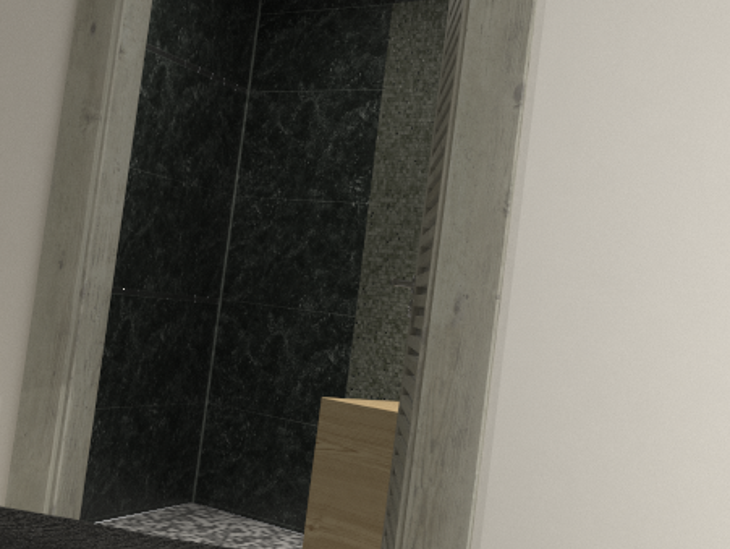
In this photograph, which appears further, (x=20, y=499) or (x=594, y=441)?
(x=20, y=499)

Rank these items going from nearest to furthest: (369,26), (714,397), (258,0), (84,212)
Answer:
(714,397) < (84,212) < (369,26) < (258,0)

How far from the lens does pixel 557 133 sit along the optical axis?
139 inches

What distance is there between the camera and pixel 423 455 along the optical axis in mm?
3620

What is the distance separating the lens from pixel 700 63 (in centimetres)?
343

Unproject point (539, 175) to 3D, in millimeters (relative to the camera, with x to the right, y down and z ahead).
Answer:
(444, -250, 3548)

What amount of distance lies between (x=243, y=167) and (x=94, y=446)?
1790mm

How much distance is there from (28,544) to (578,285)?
6.36 feet

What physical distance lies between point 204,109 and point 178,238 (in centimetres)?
67

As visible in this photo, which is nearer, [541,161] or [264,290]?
[541,161]

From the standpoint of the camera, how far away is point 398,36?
269 inches

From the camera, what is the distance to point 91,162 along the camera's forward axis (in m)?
4.22

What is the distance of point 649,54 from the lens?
3.47 metres

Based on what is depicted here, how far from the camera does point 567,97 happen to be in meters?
3.54

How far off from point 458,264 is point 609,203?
0.42m

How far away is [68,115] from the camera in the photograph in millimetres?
4277

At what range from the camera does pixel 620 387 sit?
11.3 ft

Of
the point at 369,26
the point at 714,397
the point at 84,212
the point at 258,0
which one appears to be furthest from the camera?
the point at 258,0

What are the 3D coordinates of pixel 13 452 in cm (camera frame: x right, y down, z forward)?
(-102, 52, 427)

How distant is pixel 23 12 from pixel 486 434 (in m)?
2.01

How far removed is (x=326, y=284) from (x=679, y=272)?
3.73 meters

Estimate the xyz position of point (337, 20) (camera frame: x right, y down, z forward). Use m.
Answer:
(-0.13, -1.29, 7.18)

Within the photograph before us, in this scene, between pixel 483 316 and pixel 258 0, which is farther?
pixel 258 0
